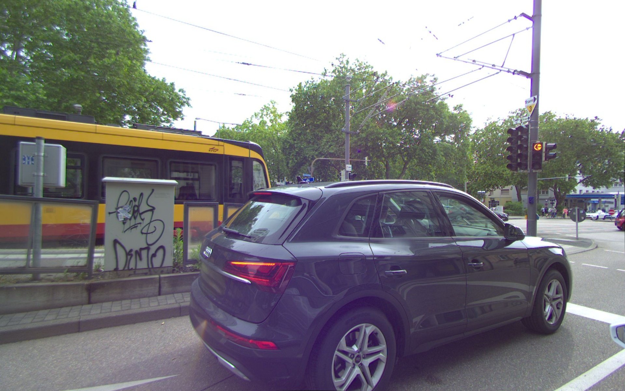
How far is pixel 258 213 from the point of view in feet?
10.3

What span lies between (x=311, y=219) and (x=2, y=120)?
9669 mm

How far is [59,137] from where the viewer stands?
8.41 meters

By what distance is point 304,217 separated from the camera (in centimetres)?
223

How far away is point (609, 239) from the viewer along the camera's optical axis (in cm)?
1318

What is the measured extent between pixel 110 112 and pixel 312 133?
94.1ft

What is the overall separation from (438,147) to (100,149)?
35.4m

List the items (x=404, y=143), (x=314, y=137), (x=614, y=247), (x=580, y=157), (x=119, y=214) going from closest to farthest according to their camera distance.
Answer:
1. (x=119, y=214)
2. (x=614, y=247)
3. (x=404, y=143)
4. (x=314, y=137)
5. (x=580, y=157)

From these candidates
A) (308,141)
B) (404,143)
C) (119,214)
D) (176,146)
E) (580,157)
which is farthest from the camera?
(580,157)

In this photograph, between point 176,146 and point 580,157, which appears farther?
point 580,157

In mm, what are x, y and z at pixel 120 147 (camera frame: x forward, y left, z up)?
(9076, 5503, 1376)

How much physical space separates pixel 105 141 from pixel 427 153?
111 ft

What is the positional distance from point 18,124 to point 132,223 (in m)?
6.56

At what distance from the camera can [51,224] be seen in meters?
8.27

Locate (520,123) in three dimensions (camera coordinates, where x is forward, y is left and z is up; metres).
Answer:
(9.80, -6.30, 2.17)

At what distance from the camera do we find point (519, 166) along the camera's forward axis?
9989mm

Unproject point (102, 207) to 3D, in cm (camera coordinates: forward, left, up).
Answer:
(402, 266, -11)

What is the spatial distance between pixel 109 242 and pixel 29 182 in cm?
108

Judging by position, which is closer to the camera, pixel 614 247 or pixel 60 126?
pixel 60 126

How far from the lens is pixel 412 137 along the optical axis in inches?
1477

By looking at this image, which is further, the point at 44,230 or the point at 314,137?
the point at 314,137

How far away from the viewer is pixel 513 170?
10382 mm

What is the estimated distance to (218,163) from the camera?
35.0 ft
